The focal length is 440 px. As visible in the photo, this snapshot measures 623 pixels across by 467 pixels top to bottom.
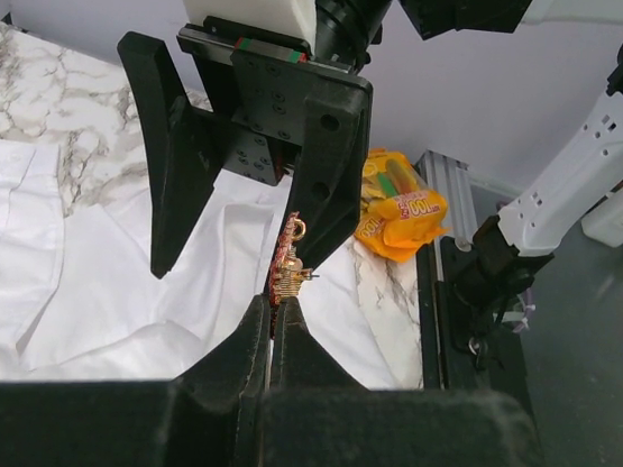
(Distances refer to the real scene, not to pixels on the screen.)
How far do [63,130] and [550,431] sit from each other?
29.80 inches

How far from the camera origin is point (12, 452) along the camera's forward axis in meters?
0.03

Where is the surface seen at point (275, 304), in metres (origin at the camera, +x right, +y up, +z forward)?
(-0.011, -0.022, 0.135)

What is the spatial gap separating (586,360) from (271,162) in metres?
0.65

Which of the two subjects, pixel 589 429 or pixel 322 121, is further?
pixel 589 429

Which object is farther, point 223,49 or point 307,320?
point 307,320

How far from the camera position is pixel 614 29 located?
66.0 cm

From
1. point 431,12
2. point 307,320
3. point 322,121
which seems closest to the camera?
point 322,121

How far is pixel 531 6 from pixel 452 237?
1.638ft

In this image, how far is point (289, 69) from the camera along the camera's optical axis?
0.18m

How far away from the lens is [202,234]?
0.52 m

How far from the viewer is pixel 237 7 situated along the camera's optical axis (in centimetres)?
17.6

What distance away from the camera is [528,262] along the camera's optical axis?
1.766 feet

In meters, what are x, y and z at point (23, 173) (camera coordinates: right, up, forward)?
(-0.351, 0.073, 0.521)

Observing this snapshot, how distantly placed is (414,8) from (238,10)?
0.11m

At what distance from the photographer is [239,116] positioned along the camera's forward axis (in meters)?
0.23

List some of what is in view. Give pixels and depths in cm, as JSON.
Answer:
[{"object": "brooch", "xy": [290, 265], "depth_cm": 15.0}]

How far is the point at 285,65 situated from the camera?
0.579ft
